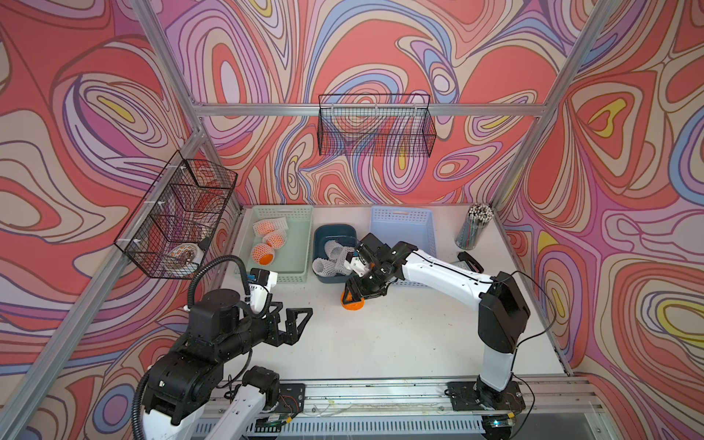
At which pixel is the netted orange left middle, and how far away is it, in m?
(263, 255), 0.975 m
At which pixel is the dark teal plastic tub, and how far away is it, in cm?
(344, 234), 107.5 cm
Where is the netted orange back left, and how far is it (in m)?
(261, 227), 1.066 m
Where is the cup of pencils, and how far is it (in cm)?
(467, 238), 102.2 cm
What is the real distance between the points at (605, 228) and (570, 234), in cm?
11.7
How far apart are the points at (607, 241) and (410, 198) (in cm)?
69.6
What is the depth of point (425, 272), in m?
0.565
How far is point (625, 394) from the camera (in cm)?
66.7
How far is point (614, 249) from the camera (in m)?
0.685
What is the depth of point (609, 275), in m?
0.701
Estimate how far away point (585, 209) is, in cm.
77.5
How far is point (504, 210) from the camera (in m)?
1.200
